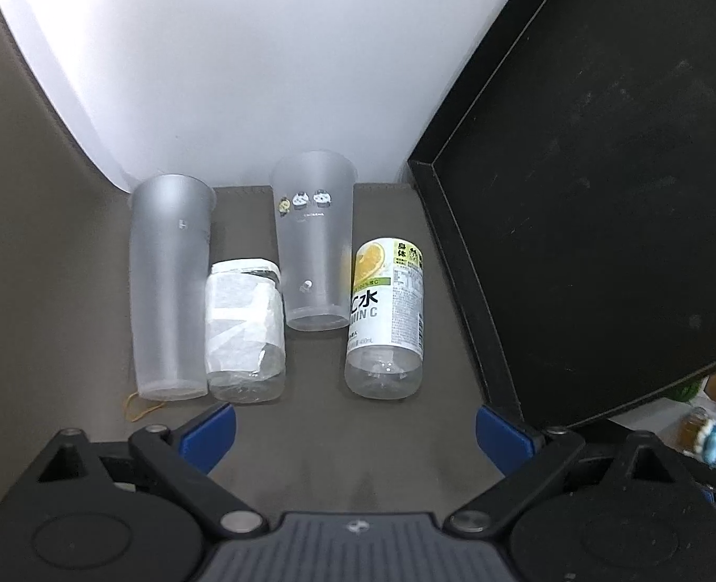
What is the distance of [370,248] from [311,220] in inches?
2.18

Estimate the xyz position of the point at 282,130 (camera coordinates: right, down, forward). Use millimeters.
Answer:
(-82, -177, 400)

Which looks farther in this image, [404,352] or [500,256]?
[500,256]

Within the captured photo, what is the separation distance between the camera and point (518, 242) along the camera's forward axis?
34.6 centimetres

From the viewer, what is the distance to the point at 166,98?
0.331m

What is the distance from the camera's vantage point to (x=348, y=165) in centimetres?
35.0

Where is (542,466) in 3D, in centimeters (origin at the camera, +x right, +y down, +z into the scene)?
(4.1, 3.8, 7.4)

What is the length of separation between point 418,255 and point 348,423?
15.5cm

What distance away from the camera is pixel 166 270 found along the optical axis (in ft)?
0.923

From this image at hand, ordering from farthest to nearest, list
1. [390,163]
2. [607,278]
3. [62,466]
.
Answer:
1. [390,163]
2. [607,278]
3. [62,466]

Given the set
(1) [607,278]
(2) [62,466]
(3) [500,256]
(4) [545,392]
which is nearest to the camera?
(2) [62,466]

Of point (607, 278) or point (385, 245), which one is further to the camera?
point (385, 245)

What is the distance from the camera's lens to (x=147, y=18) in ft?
0.817

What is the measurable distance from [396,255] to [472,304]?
107mm

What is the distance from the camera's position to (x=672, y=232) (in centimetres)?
20.4

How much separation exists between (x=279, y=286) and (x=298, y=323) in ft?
0.111

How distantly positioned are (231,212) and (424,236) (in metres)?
0.208

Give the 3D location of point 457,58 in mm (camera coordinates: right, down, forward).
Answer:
(102, -242, 344)

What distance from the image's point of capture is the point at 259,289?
292 millimetres

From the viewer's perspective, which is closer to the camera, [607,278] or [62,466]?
[62,466]

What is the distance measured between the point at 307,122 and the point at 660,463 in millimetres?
420

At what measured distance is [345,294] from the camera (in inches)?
12.62

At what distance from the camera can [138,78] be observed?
30.1 cm
